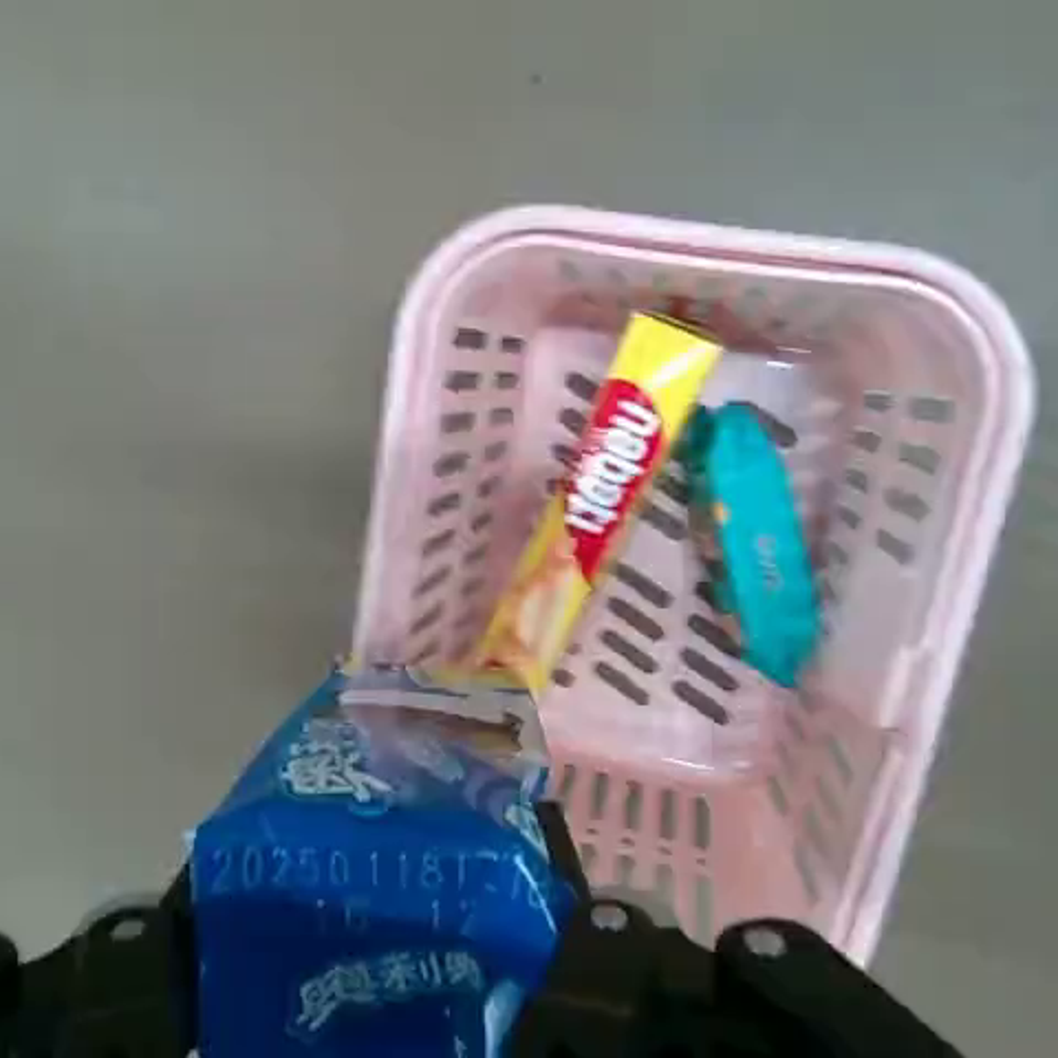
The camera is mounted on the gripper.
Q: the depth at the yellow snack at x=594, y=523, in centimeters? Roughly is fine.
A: 35
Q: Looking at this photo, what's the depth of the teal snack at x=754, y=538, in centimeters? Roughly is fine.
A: 38
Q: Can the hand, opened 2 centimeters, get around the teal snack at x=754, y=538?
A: no
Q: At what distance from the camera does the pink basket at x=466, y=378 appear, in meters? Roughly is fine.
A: 0.33
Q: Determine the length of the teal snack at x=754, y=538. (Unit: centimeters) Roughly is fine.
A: 13
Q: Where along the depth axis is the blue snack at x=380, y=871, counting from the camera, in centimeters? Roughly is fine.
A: 12
